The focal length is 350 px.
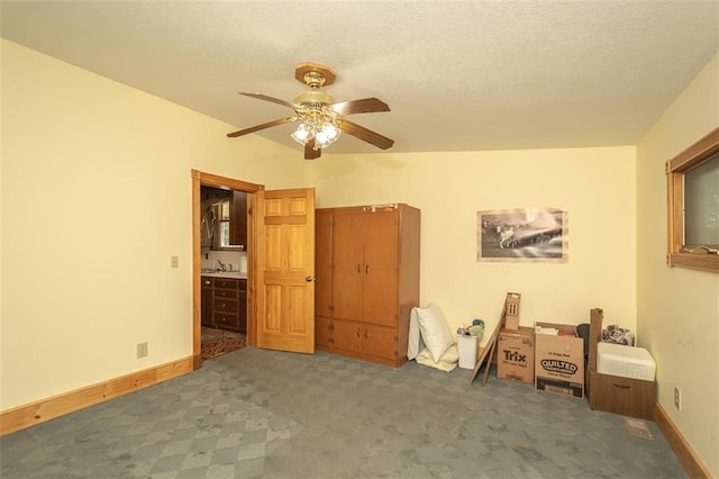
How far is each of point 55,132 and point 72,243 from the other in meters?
0.84

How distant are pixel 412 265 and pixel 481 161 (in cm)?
151

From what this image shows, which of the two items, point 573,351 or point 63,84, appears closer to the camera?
point 63,84

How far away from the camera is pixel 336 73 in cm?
241

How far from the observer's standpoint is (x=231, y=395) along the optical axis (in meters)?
3.08

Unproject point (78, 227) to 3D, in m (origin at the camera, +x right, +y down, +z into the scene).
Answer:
(-2.21, -0.09, 2.74)

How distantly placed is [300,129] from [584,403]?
3.26m

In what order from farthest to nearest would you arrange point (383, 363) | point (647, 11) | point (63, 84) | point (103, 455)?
point (383, 363) > point (63, 84) > point (103, 455) > point (647, 11)

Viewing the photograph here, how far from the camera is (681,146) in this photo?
248 centimetres

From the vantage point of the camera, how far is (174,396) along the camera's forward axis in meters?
3.03

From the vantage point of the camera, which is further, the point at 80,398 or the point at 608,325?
the point at 608,325

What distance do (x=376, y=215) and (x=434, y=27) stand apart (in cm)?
233

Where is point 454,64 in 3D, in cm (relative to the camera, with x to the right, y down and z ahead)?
(61, -112, 224)

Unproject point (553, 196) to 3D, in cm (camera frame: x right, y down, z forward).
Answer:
(218, -49, 392)

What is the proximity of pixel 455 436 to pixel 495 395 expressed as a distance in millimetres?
904

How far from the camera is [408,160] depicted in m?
4.55

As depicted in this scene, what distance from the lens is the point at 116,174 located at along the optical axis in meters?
2.97

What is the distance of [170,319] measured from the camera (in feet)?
11.2

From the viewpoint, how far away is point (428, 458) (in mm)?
2215

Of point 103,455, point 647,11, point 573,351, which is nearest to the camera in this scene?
point 647,11

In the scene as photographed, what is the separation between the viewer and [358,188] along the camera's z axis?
489 cm

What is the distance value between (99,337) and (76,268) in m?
0.60

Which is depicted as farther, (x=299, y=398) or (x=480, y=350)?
(x=480, y=350)
